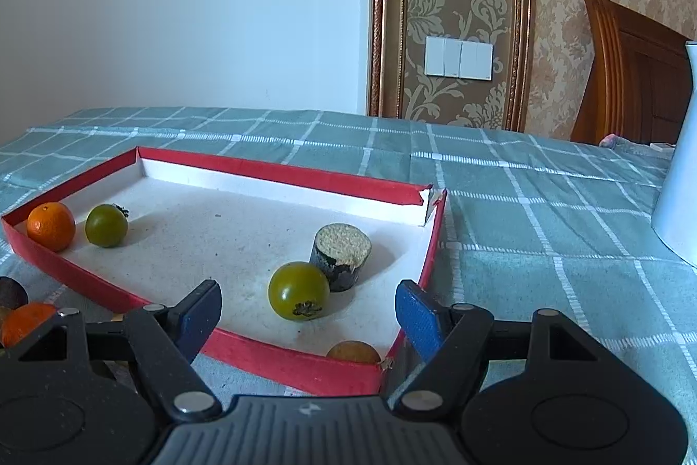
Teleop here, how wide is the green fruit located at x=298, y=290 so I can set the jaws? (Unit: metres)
0.034 meters
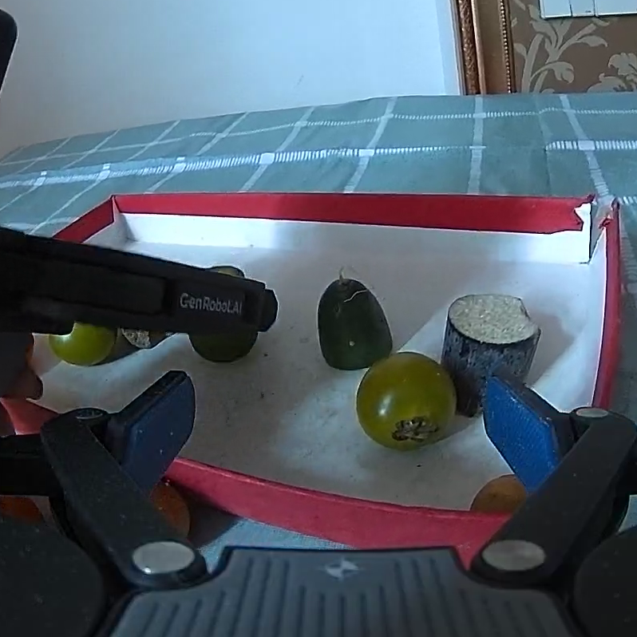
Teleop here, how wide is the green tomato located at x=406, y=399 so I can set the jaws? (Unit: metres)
0.034 meters
